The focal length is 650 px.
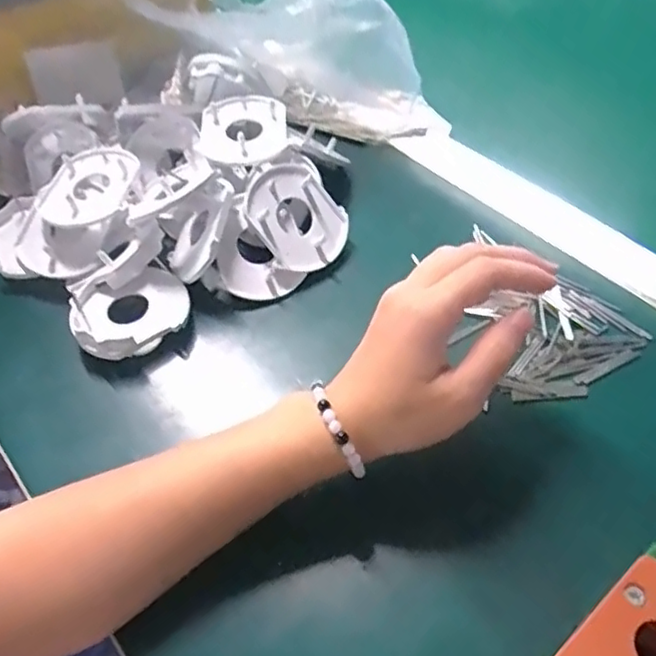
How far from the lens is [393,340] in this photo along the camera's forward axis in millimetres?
282

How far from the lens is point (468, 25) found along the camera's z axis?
1.550 meters

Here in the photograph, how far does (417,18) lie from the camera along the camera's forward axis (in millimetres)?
1601

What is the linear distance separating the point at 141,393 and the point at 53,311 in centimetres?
8.0

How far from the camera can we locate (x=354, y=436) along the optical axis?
283mm

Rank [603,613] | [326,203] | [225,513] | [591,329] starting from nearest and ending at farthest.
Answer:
1. [603,613]
2. [225,513]
3. [591,329]
4. [326,203]

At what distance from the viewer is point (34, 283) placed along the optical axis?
16.41 inches

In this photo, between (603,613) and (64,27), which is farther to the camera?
(64,27)

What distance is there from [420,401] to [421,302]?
0.042 meters

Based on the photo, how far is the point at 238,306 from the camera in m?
0.414

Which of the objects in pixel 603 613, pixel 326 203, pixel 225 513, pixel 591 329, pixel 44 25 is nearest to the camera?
pixel 603 613

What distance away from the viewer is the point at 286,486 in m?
0.283

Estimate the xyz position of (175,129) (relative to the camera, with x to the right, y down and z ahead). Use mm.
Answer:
(-103, -135, 441)

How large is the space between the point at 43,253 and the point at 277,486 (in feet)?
0.773

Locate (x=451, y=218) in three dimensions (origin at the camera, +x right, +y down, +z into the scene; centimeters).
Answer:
(8.7, -7.7, 45.8)

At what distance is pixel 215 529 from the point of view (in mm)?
278

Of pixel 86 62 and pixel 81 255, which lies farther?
pixel 86 62

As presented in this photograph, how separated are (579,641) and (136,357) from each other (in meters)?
0.273

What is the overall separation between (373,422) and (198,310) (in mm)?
167

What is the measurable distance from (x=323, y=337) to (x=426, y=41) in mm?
1404

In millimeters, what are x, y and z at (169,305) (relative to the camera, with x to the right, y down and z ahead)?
(-98, -14, 401)

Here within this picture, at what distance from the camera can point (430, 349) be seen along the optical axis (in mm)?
277

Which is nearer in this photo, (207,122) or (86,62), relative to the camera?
(207,122)
